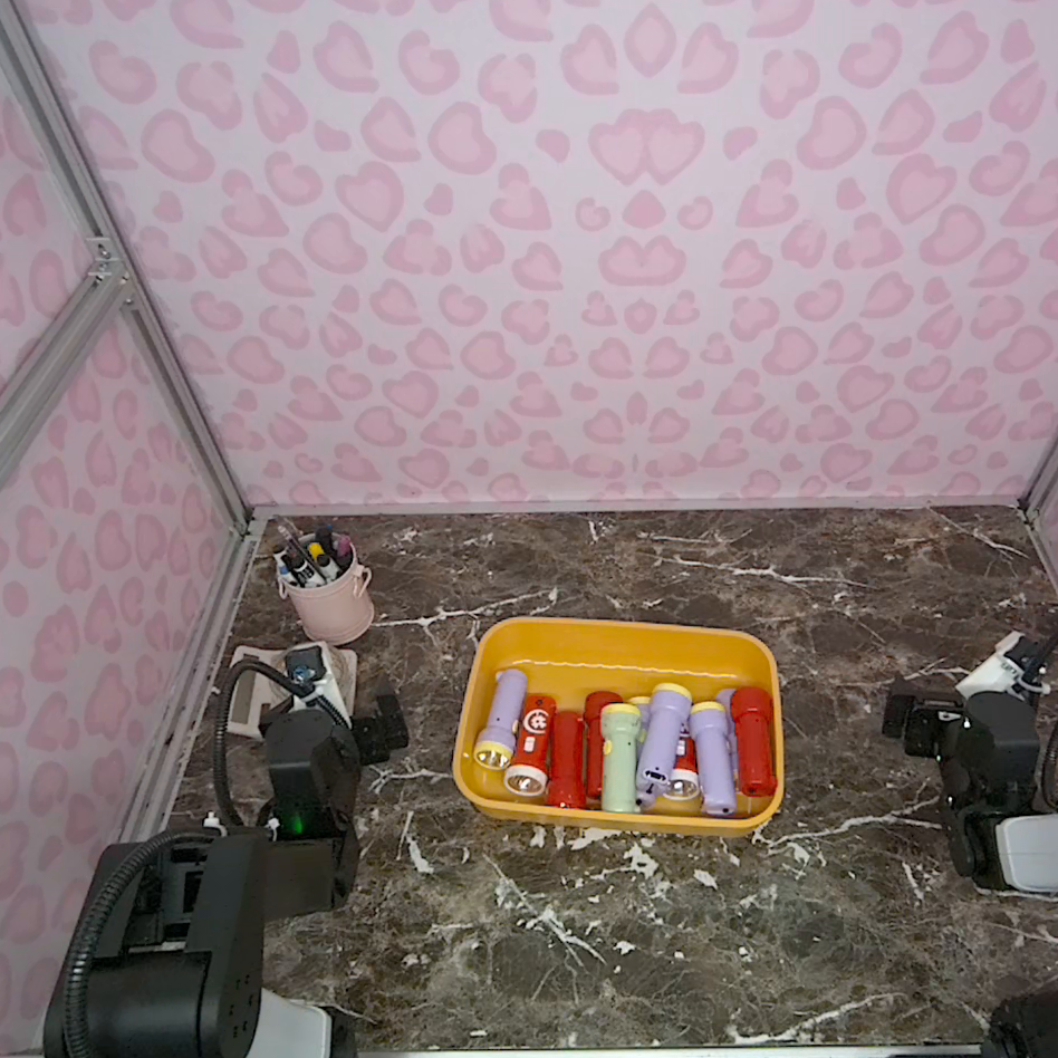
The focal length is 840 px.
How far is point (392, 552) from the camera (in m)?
1.191
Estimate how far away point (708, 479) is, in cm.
123.4
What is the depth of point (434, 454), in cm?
120.2
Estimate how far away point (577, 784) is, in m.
0.924
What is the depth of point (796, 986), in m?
0.819
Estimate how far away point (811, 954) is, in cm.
83.7
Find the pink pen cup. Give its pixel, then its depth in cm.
(335, 612), 105.5 cm
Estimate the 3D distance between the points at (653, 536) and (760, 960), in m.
0.578
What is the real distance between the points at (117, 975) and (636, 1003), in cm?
50.4
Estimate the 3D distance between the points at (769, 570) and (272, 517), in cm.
72.7
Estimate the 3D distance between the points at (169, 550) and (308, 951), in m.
0.558
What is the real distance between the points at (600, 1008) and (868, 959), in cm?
27.1
